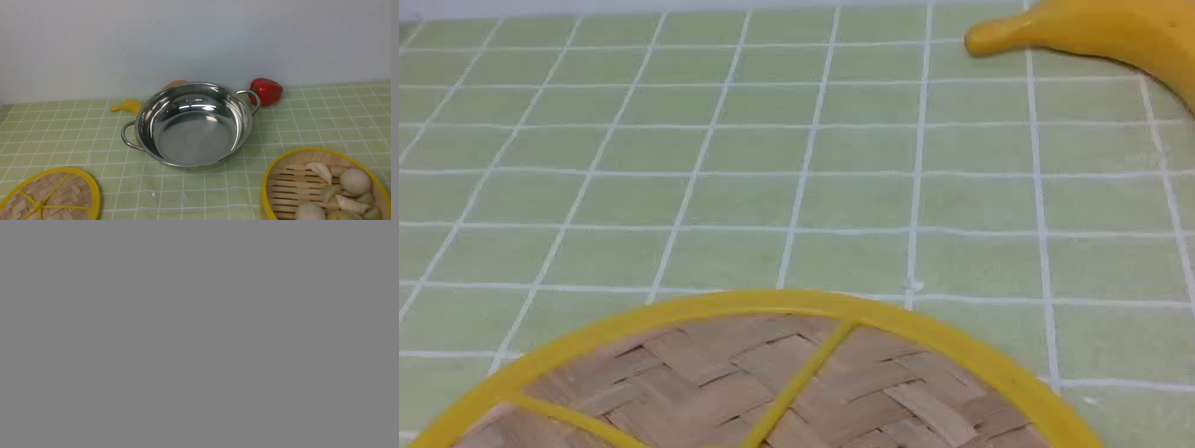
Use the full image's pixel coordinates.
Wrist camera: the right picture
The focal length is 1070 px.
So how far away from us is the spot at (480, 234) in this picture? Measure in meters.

I'd estimate 0.408 m.

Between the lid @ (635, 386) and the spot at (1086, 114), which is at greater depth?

The farther one is the spot at (1086, 114).

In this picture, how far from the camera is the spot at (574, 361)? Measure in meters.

It's about 0.339 m away.

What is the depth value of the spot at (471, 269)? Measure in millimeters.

The depth is 390 mm.

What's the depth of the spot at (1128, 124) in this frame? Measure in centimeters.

Roughly 44.3 cm.

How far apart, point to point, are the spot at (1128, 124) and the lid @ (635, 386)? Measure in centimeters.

It's about 23.5 cm.

